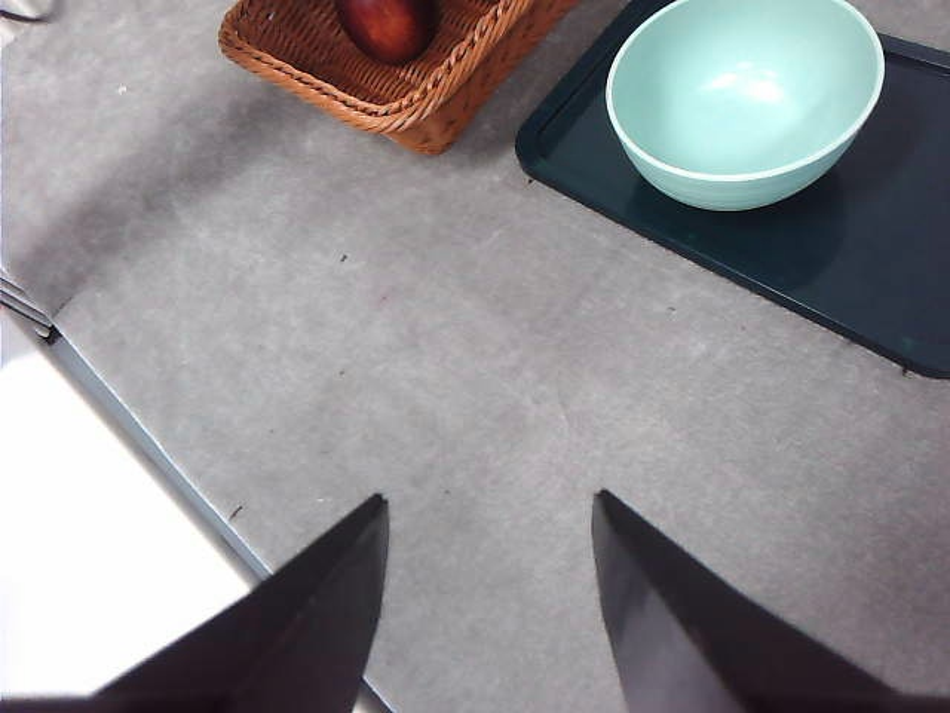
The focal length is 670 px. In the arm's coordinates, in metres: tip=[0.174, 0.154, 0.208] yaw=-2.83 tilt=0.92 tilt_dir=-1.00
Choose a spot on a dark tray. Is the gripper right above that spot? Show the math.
Dark tray: pixel (852, 253)
Spot straight below the gripper: (628, 636)
Error right in the picture ≈ 0.121 m
Error up in the picture ≈ 0.164 m
Picture right, in the arm's axes = (cos(yaw), sin(yaw)) = (cos(-2.83), sin(-2.83)) = (-0.952, -0.307)
Picture up, in the arm's axes = (-sin(yaw), cos(yaw)) = (0.307, -0.952)
Move = error right · picture right + error up · picture up = 0.121 · (-0.952, -0.307) + 0.164 · (0.307, -0.952) = (-0.065, -0.193) m
Goal = tip + move = (0.174, 0.154) + (-0.065, -0.193) = (0.109, -0.039) m
Distance to move = √((-0.065)² + (-0.193)²) = 0.204 m
Lined up (within 0.02 m)? 0.204 ≥ 0.02, so no
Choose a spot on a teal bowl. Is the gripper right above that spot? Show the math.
Teal bowl: pixel (739, 97)
Spot straight below the gripper: (628, 636)
Error right in the picture ≈ 0.086 m
Error up in the picture ≈ 0.265 m
Picture right, in the arm's axes = (cos(yaw), sin(yaw)) = (cos(-2.83), sin(-2.83)) = (-0.952, -0.307)
Picture up, in the arm's axes = (-sin(yaw), cos(yaw)) = (0.307, -0.952)
Move = error right · picture right + error up · picture up = 0.086 · (-0.952, -0.307) + 0.265 · (0.307, -0.952) = (-0.001, -0.279) m
Goal = tip + move = (0.174, 0.154) + (-0.001, -0.279) = (0.173, -0.125) m
Distance to move = √((-0.001)² + (-0.279)²) = 0.279 m
Lined up (within 0.02 m)? 0.279 ≥ 0.02, so no
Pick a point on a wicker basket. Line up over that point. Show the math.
Wicker basket: pixel (420, 103)
Spot straight below the gripper: (628, 636)
Error right in the picture ≈ -0.075 m
Error up in the picture ≈ 0.256 m
Picture right, in the arm's axes = (cos(yaw), sin(yaw)) = (cos(-2.83), sin(-2.83)) = (-0.952, -0.307)
Picture up, in the arm's axes = (-sin(yaw), cos(yaw)) = (0.307, -0.952)
Move = error right · picture right + error up · picture up = -0.075 · (-0.952, -0.307) + 0.256 · (0.307, -0.952) = (0.150, -0.221) m
Goal = tip + move = (0.174, 0.154) + (0.150, -0.221) = (0.324, -0.067) m
Distance to move = √(0.150² + (-0.221)²) = 0.267 m
Lined up to begin with (within 0.02 m)? 0.267 ≥ 0.02, so no
